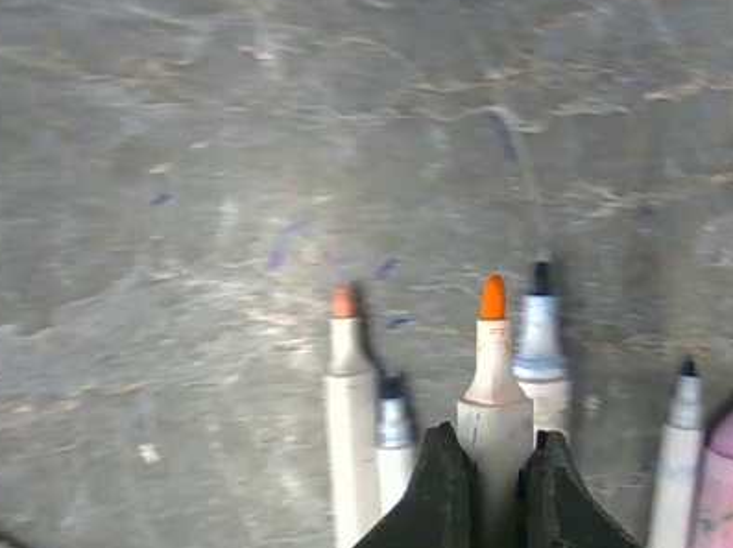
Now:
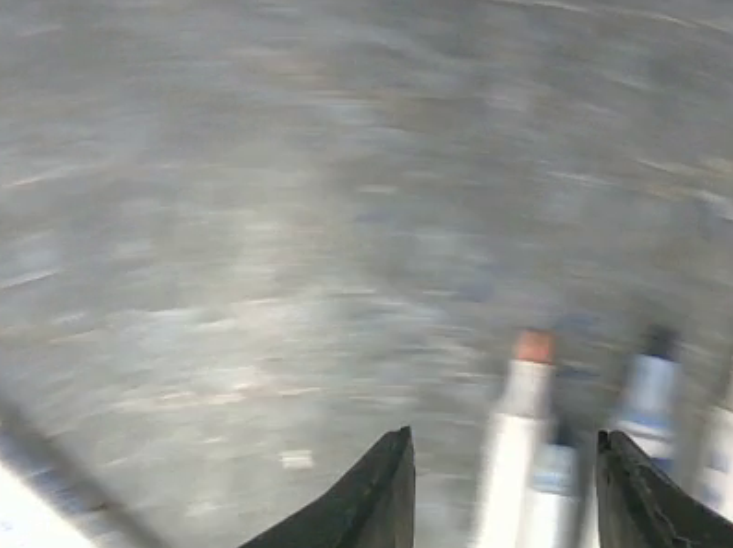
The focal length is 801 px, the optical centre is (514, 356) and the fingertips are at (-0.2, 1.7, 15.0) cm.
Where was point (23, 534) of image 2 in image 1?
out of view
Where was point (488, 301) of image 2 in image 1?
[293, 263]
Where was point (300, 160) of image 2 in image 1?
[76, 154]
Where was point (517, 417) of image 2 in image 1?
[340, 377]
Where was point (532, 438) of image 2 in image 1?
[358, 395]
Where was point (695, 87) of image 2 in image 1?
out of view
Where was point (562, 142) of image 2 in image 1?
[331, 84]
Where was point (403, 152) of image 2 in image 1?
[174, 126]
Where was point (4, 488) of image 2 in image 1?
out of view
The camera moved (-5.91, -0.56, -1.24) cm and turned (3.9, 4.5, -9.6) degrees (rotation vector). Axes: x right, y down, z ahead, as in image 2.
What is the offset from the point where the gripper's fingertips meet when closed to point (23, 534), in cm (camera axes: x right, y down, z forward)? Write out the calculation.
Match in image 1: out of view, so can't triangulate
Estimated depth: about 20.6 cm
Right of the camera: about -12.8 cm
Down from the camera: about 4.6 cm
Offset = (right, down, depth) - fingertips = (-12.8, 4.6, 20.6) - (-0.2, 1.7, 15.0) = (-12.6, 2.9, 5.6) cm
Between the fingers? no
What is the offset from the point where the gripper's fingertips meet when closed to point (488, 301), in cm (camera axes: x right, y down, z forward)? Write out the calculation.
Match in image 1: (293, 263)
Lens distortion: small
With the camera's turn undone = (293, 263) rotated by (-3.9, -4.5, 9.6) degrees = (240, 275)
Shift in x = 240 - 488 = -248 px
Pixels from centre = 240 - 514 = -274 px
Depth = (focal length * move right - pixels from centre * move ahead) / shift = (801 * (-5.91) - (-274) * (-1.24)) / (-248) = (-4733.91 - 339.76) / (-248) = -5073.67 / (-248) = 20.5 cm
Right of the camera = (x - centre x) * depth / focal length = (488 - 514) * 20.5 / 801 = -0.7 cm
Down from the camera = (y - centre y) * depth / focal length = (301 - 356) * 20.5 / 801 = -1.4 cm
Offset = (right, down, depth) - fingertips = (-0.7, -1.4, 20.5) - (-0.2, 1.7, 15.0) = (-0.5, -3.1, 5.5) cm
Between the fingers? no
